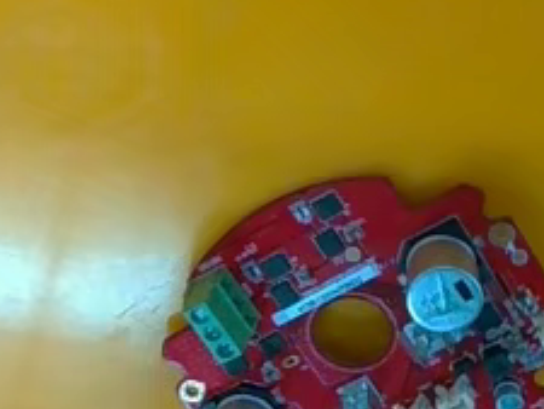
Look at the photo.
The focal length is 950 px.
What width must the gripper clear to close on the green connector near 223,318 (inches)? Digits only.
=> 0.6
